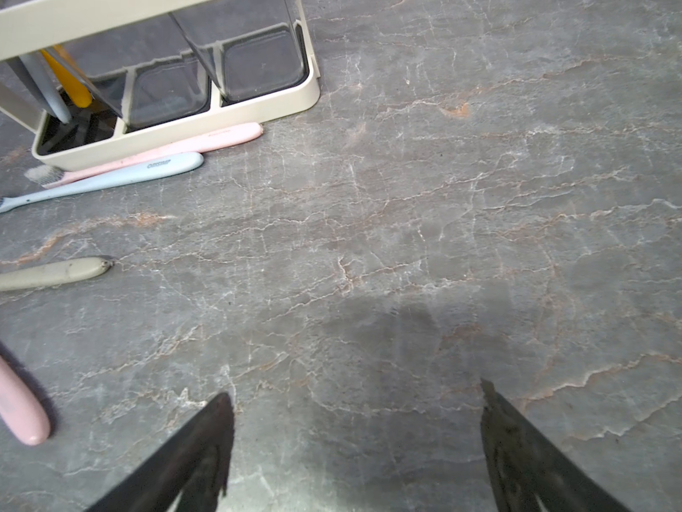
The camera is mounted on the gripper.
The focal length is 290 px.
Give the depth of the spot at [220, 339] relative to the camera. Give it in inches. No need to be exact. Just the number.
7
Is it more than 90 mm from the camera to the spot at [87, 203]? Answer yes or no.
Yes
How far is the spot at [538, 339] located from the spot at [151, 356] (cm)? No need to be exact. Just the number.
22
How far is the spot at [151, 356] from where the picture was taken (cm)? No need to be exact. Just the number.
18
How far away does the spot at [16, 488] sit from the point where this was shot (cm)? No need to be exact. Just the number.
17
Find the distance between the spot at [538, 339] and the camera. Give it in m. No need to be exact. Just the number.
0.15
